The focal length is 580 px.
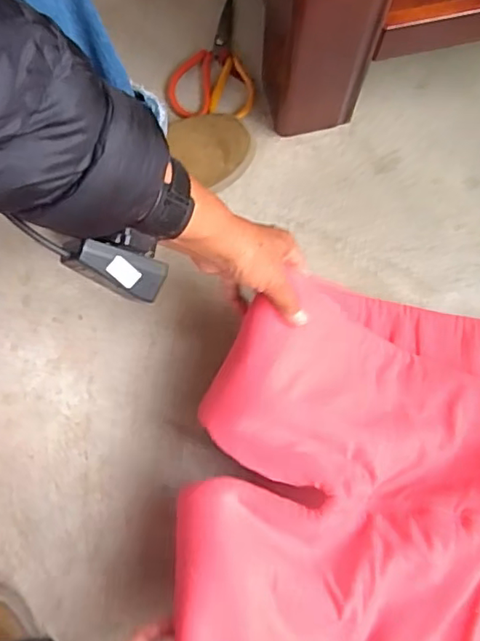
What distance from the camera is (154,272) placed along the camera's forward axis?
41.7 cm

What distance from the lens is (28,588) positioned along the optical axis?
0.62 metres

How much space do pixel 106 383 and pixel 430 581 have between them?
36.0 centimetres

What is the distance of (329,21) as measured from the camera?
482 mm

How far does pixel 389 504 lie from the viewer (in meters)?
0.58

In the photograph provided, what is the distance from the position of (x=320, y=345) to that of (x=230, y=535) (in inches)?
6.78

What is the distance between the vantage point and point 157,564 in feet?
2.03

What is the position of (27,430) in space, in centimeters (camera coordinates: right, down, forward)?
(-21.8, 10.4, 64.1)

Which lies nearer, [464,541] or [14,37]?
[14,37]

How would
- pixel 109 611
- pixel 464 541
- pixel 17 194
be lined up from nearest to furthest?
pixel 17 194 → pixel 464 541 → pixel 109 611

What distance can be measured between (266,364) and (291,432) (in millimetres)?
61

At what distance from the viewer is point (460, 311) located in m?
0.66

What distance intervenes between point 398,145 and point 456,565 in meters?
0.45

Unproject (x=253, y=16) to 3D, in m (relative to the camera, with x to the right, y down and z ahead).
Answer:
(0.018, -0.429, 0.742)

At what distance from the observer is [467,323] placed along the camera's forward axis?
2.100 feet

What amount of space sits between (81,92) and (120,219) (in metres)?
0.08

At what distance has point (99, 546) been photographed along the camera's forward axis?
623 mm

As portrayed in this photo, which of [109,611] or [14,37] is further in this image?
[109,611]

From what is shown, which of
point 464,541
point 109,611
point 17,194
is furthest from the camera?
point 109,611

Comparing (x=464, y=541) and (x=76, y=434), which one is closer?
(x=464, y=541)

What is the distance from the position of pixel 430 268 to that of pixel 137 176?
43.0 centimetres

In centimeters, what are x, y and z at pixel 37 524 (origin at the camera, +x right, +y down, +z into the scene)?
(-19.5, 18.7, 62.1)

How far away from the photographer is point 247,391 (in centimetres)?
54.0
